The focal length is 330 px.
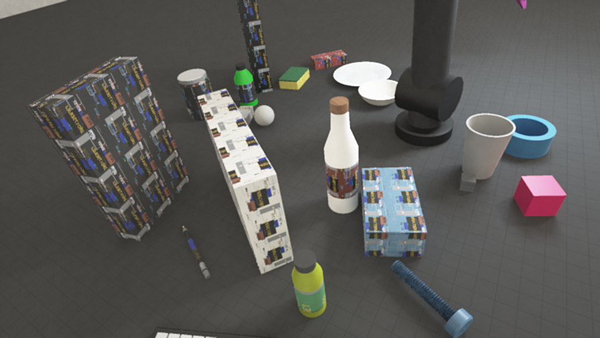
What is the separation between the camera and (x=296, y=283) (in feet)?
1.470

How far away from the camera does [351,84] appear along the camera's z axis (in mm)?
1042

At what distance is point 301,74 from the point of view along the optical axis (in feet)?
3.631

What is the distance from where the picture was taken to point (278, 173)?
0.769 metres

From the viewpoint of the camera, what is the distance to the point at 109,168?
56.7cm

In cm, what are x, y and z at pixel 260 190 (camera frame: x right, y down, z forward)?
(-5.5, 2.9, 45.7)

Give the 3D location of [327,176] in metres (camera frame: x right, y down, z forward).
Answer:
(0.052, 0.013, 0.612)

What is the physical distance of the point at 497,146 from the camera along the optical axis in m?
0.615

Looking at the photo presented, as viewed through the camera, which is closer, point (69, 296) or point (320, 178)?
point (69, 296)

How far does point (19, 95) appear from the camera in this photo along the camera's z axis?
134.6 centimetres

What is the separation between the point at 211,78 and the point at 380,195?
35.93 inches

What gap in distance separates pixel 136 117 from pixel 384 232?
19.30 inches

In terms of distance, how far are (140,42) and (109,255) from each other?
4.825 feet

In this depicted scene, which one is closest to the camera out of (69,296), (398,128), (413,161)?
(69,296)

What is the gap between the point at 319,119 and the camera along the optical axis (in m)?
0.938

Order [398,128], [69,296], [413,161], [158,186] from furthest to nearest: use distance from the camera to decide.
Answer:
1. [398,128]
2. [413,161]
3. [158,186]
4. [69,296]

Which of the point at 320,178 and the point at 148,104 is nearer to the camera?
the point at 148,104

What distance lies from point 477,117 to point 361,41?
0.851 meters

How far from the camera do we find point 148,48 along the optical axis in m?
1.647

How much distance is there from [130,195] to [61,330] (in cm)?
23.6

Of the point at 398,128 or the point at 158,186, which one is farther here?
the point at 398,128

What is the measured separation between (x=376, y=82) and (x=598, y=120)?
0.548m

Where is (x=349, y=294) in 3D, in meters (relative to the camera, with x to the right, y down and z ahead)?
(0.079, 0.197, 0.518)
